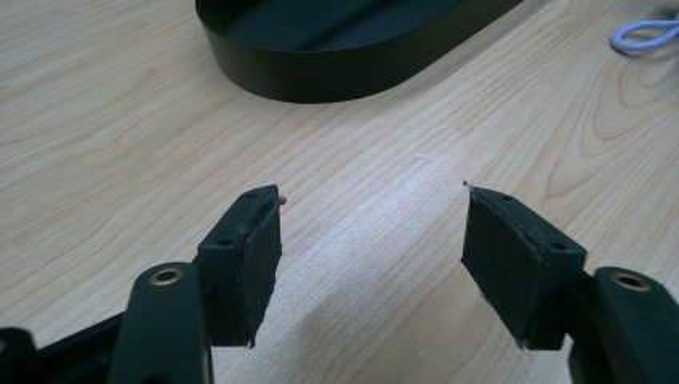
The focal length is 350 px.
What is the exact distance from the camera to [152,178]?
16.6 cm

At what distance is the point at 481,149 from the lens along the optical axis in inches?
6.35

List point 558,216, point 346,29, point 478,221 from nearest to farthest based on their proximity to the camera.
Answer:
point 478,221 < point 558,216 < point 346,29

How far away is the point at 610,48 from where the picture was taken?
19.8 centimetres

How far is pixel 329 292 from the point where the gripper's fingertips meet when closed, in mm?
36

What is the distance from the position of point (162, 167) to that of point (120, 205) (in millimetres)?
26

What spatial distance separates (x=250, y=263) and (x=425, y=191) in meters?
0.095

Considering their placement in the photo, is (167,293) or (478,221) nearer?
(167,293)

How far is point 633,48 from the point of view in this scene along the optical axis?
0.194 metres

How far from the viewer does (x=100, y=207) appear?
15.7 cm

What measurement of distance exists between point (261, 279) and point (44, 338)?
0.100 meters

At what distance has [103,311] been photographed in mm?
128

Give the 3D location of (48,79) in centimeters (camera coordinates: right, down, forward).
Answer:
(-18.7, -7.3, 22.2)

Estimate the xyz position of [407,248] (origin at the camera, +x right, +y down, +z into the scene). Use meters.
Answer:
(0.027, 0.022, 0.134)

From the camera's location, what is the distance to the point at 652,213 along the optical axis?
0.135 m

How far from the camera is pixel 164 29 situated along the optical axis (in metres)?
0.251

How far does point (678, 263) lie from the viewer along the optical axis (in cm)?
12.3

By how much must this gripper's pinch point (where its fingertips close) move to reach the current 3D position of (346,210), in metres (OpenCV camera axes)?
(-0.007, 0.001, 0.034)

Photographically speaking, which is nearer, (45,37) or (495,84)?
(495,84)

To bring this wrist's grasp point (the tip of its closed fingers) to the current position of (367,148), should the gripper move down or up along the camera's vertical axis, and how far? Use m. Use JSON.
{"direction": "up", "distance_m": 0.028}

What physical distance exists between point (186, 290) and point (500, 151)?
14.6cm

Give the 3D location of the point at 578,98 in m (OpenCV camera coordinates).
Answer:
(0.123, -0.048, 0.176)

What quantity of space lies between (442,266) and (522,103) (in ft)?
0.342

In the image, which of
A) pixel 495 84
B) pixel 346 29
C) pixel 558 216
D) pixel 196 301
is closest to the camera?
pixel 196 301

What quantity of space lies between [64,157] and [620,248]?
255 mm

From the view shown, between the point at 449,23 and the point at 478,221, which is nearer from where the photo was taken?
the point at 478,221

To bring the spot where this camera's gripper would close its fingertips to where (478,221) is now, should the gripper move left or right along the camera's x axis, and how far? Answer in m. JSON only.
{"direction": "right", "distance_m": 0.026}
